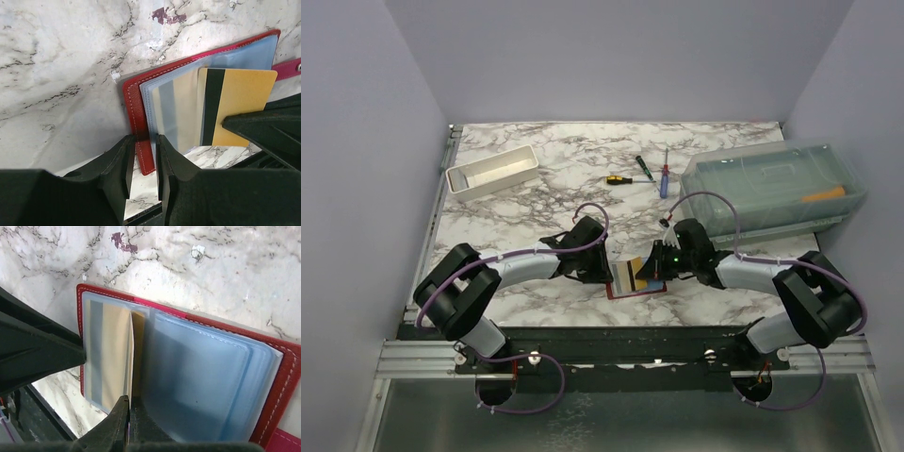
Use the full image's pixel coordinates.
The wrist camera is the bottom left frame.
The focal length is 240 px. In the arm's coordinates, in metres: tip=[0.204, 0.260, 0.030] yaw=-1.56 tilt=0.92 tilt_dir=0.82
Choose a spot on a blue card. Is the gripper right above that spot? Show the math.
Blue card: at (200, 387)
Going straight down, the gripper lands at: (148, 395)
Error right in the image ≈ 0.039 m
Error up in the image ≈ 0.016 m
Image right, in the arm's axes = (cos(yaw), sin(yaw)) = (cos(-1.56), sin(-1.56)) = (0.011, -1.000)
Image up, in the arm's axes = (-sin(yaw), cos(yaw)) = (1.000, 0.011)
Move = error right × image right + error up × image up = 0.039 × (0.011, -1.000) + 0.016 × (1.000, 0.011) = (0.016, -0.039) m
Target = tip + move = (0.204, 0.260) + (0.016, -0.039) = (0.220, 0.221) m
Distance to move = √(0.016² + (-0.039)²) = 0.042 m
Lined up (within 0.02 m)? 0.042 ≥ 0.02, so no
